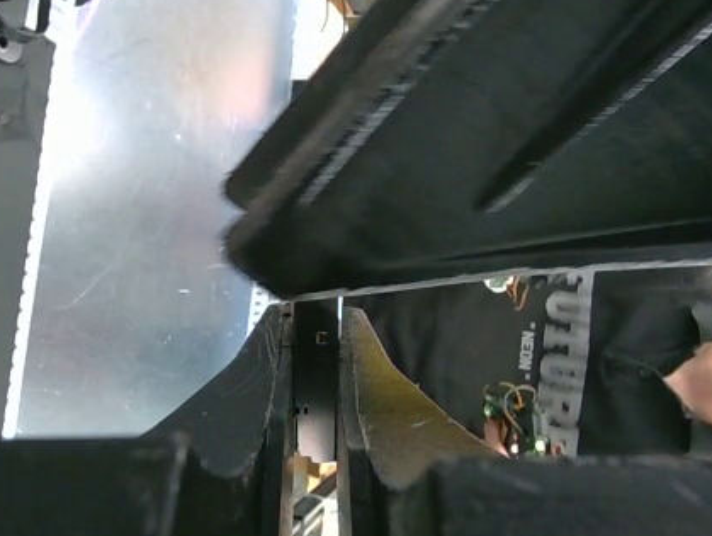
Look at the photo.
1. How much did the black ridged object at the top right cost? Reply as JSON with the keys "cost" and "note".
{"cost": null, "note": "The photo can't show what it cost."}
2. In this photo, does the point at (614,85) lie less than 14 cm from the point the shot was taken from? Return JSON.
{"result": true}
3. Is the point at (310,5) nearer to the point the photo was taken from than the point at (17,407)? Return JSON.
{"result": false}
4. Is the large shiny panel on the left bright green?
No, it is silvery grey.
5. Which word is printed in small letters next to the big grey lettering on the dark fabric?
NEON
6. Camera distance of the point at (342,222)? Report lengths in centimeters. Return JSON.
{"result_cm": 9.1}
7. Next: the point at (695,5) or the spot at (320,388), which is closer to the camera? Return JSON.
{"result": "point at (695,5)"}
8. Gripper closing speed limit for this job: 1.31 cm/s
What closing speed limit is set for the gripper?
1.31 cm/s
